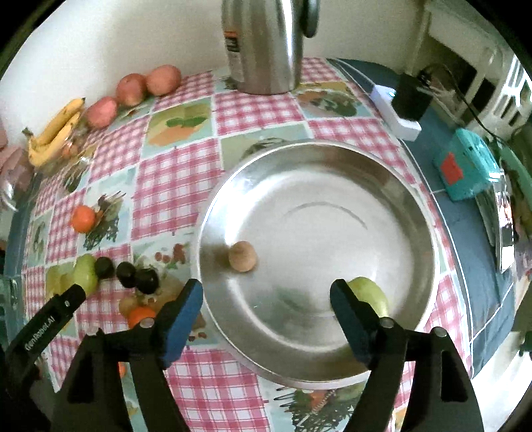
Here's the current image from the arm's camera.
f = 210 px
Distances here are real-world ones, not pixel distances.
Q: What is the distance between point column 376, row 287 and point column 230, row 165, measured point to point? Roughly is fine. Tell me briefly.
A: It comes to 20 centimeters.
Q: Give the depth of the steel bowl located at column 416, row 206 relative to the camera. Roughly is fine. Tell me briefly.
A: Somewhere near 17 centimeters.
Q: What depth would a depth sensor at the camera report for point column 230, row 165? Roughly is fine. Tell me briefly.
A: Maybe 23 centimeters.
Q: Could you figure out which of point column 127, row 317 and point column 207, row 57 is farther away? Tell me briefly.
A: My answer is point column 207, row 57.
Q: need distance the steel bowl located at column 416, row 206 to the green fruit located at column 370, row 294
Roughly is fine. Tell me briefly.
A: It comes to 11 centimeters.
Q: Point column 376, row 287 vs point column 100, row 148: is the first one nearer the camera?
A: Yes.
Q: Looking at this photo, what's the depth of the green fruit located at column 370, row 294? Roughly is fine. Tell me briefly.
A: 14 centimeters from the camera.
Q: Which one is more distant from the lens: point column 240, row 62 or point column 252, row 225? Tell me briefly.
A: Point column 240, row 62 is farther.
